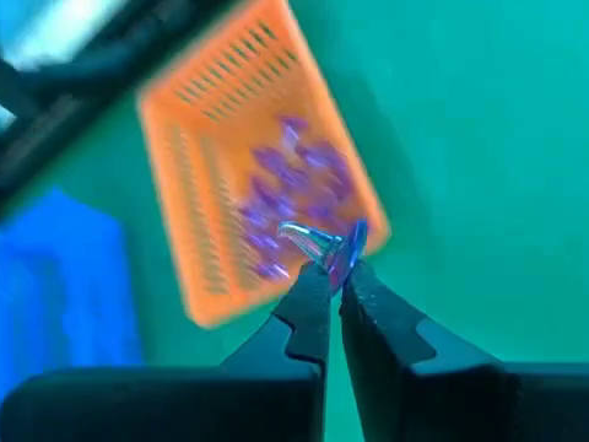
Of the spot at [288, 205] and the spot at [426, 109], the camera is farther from the spot at [288, 205].
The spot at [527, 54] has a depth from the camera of 19 cm.
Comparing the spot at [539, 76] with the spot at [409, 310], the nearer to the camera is the spot at [409, 310].
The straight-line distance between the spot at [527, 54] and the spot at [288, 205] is 15 cm.
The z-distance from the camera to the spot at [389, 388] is 7 cm.
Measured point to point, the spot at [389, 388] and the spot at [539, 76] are 19 cm apart.
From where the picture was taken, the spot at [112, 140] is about 37 cm away.
